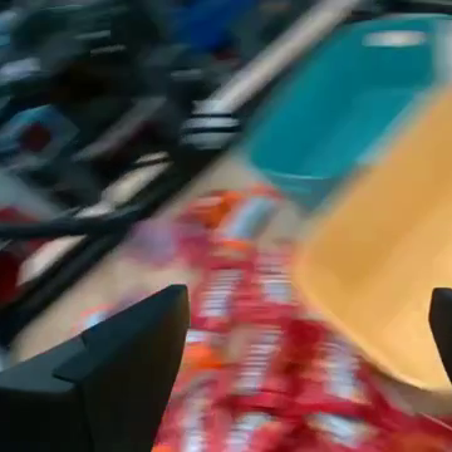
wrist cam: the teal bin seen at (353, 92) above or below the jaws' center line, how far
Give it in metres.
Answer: up by 0.038
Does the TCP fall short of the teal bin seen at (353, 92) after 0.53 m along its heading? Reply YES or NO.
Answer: NO
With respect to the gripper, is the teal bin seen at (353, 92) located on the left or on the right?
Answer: right
